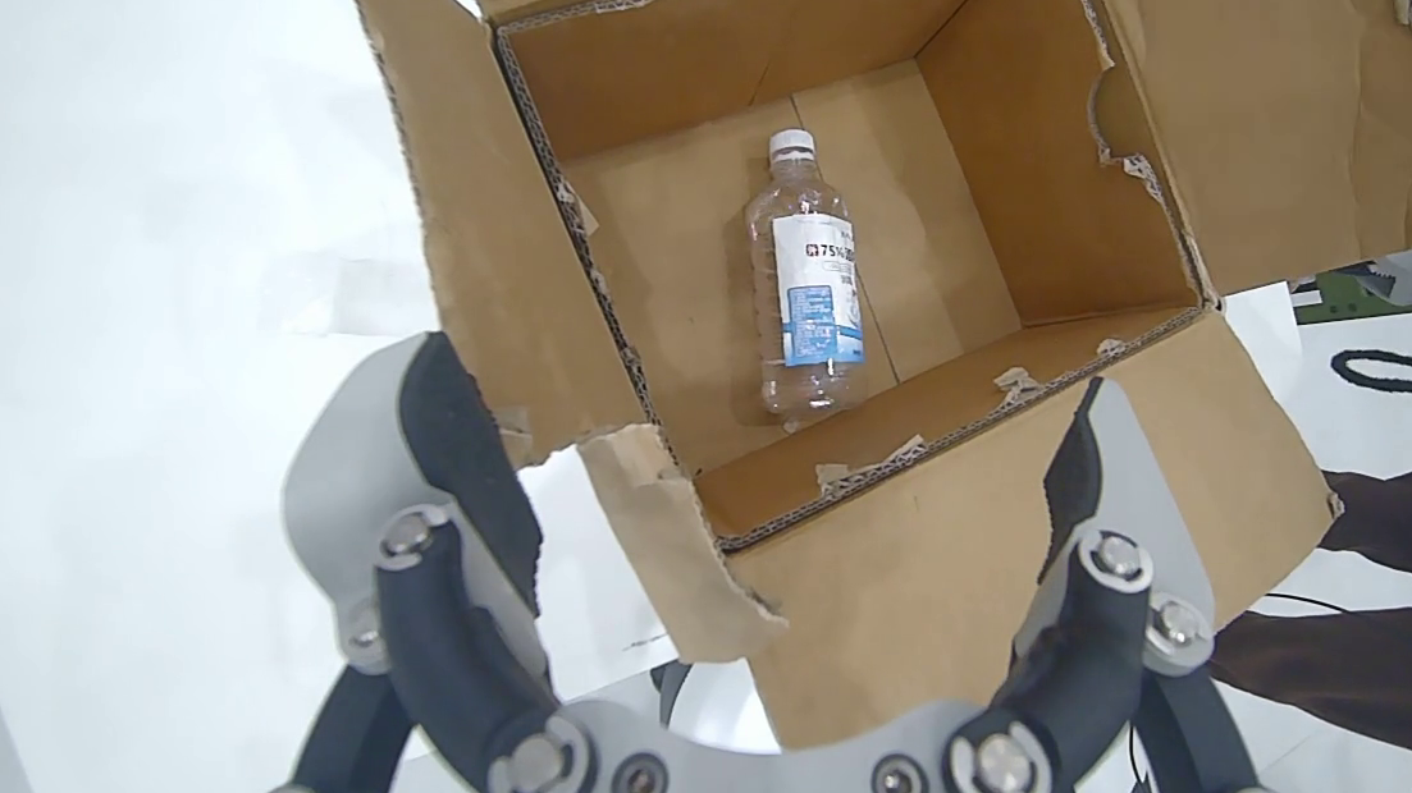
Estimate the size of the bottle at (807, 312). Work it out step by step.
Actual size ~ 18.7 cm
Edge pixels: (790, 129), (817, 415)
Apparent size = sqrt((817 - 790)**2 + (415 - 129)**2) = 287 px
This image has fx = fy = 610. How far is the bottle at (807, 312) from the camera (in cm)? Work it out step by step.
Depth = focal length * actual size / apparent size = 610 * 18.7 / 287 = 39.7 cm
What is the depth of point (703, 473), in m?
0.401
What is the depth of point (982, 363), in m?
0.400
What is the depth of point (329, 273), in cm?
35.3
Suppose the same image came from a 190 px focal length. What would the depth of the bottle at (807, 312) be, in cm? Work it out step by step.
Depth = focal length * actual size / apparent size = 190 * 18.7 / 287 = 12.4 cm
